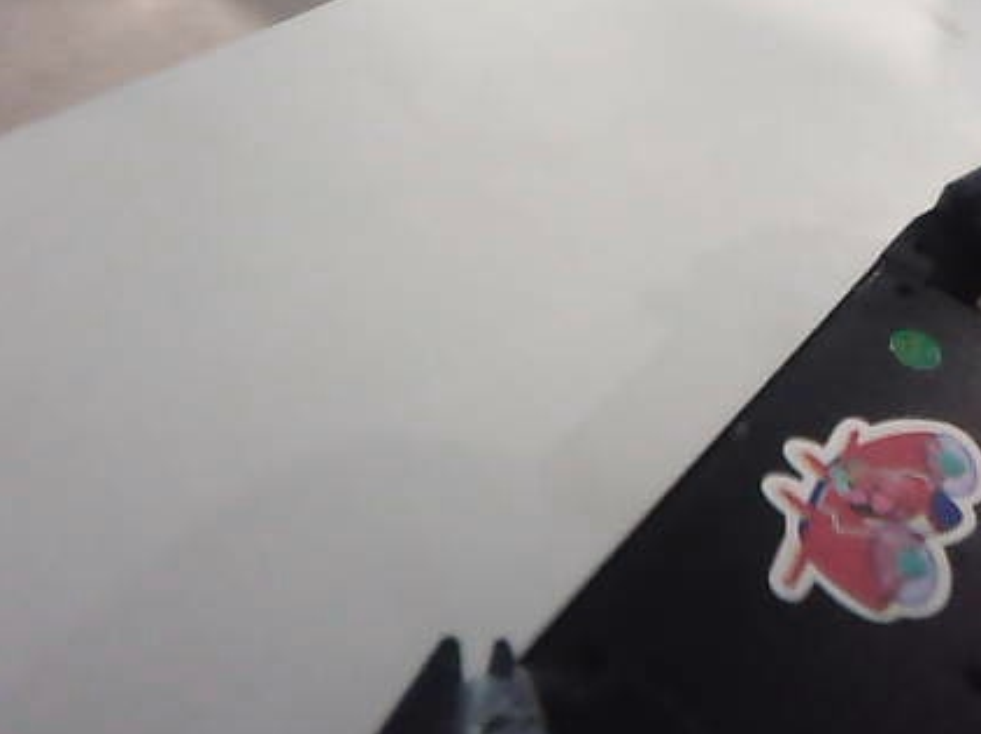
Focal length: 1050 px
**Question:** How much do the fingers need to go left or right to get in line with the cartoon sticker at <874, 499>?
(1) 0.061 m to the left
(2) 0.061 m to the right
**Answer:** 2

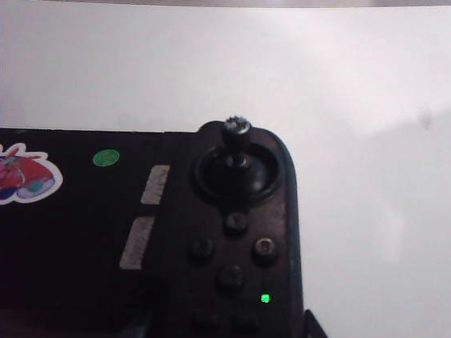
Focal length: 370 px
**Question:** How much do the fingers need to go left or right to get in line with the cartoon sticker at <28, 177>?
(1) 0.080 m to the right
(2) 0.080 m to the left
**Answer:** 2

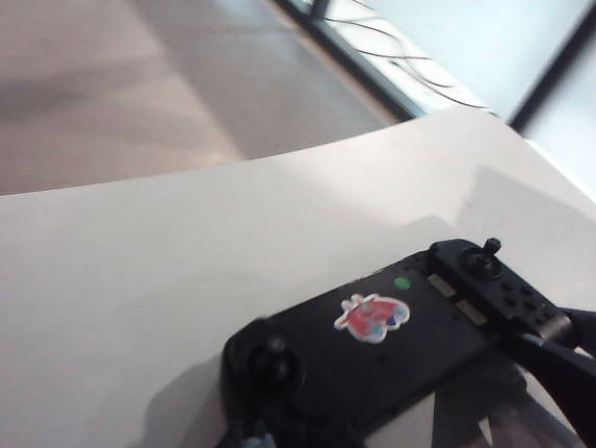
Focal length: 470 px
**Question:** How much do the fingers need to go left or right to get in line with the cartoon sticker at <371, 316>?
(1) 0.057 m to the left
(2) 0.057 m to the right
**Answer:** 2

